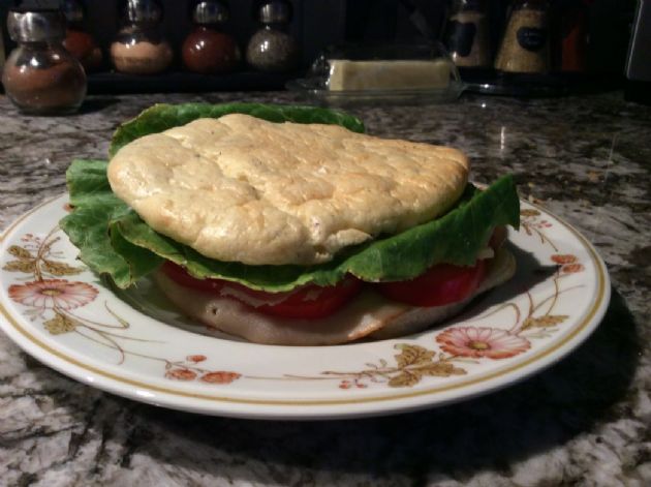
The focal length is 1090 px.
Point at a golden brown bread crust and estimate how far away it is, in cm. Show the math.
Position in the image: (282, 188)
Edge pixels: (112, 185), (462, 188)
Apparent size = √((462 - 112)² + (188 - 185)²) = 350 px
Real size ≈ 11.4 cm
Depth = focal length × real size / apparent size = 1090 × 11.4 / 350 = 35.5 cm
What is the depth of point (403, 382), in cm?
29.7
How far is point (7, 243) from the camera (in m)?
0.38
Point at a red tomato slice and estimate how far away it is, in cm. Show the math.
Position in the image: (276, 301)
Edge pixels: (162, 270), (352, 297)
Apparent size = √((352 - 162)² + (297 - 270)²) = 192 px
Real size ≈ 5.9 cm
Depth = focal length × real size / apparent size = 1090 × 5.9 / 192 = 33.5 cm
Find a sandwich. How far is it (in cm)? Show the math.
Position in the image: (290, 221)
Edge pixels: (70, 193), (514, 259)
Apparent size = √((514 - 70)² + (259 - 193)²) = 449 px
Real size ≈ 14.3 cm
Depth = focal length × real size / apparent size = 1090 × 14.3 / 449 = 34.7 cm
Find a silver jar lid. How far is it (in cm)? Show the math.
Position in the image: (35, 25)
Edge pixels: (7, 24), (64, 26)
Apparent size = √((64 - 7)² + (26 - 24)²) = 57 px
Real size ≈ 3.4 cm
Depth = focal length × real size / apparent size = 1090 × 3.4 / 57 = 65.0 cm
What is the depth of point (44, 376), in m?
0.33
